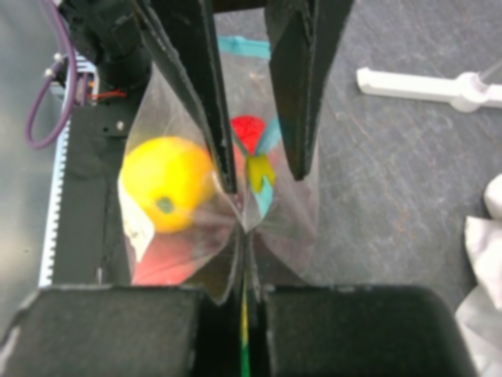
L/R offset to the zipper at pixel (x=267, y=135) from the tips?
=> Right: 0.011 meters
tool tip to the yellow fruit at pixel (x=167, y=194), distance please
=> About 0.102 meters
